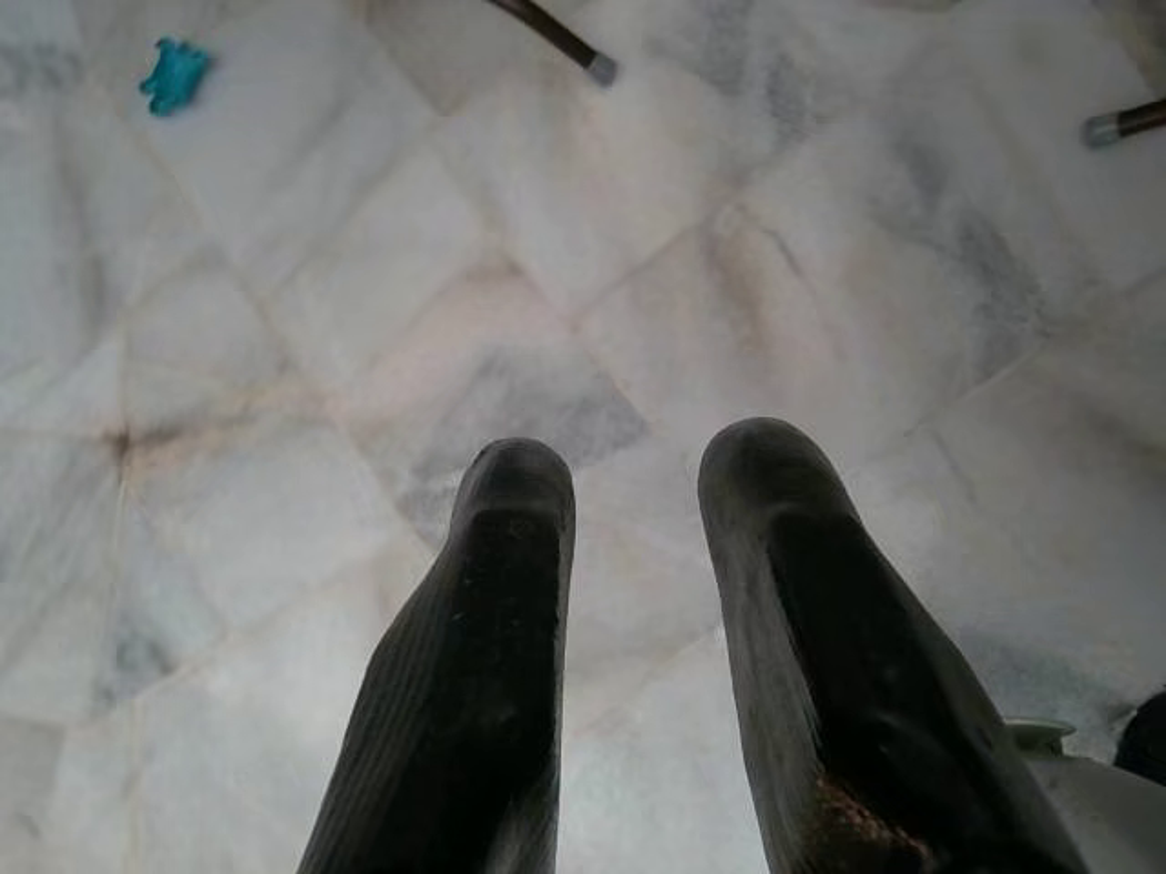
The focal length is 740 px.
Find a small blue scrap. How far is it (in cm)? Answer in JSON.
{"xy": [172, 86], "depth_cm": 85.7}
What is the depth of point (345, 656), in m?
0.747
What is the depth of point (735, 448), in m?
0.097
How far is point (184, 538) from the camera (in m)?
0.806
